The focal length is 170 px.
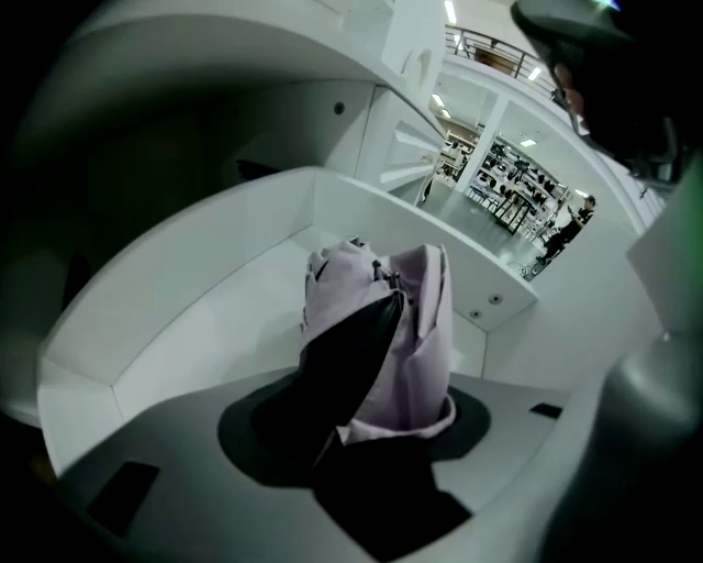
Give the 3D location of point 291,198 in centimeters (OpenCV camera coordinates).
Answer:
(-7.2, -9.9, 17.6)

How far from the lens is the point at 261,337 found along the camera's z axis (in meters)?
0.13

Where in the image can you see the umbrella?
(409, 331)

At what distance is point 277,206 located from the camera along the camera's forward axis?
0.544 feet

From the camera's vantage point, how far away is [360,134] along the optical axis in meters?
0.16

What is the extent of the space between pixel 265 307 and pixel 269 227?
3.63 inches

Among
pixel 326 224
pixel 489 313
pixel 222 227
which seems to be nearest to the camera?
pixel 222 227

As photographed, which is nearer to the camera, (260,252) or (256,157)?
(260,252)

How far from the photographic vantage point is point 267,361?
0.12 meters

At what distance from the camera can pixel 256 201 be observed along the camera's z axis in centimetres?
14.1

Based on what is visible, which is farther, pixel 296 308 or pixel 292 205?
pixel 292 205

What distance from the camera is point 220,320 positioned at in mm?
131

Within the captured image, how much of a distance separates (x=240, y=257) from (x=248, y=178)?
0.26 m

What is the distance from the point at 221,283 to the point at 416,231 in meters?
0.21

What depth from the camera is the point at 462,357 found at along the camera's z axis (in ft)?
0.50

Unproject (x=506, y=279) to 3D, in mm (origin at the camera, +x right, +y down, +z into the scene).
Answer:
(155, -3, 132)

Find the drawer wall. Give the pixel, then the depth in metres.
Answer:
[203,253], 0.122 metres

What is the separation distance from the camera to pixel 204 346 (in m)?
0.11

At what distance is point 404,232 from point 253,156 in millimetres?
337
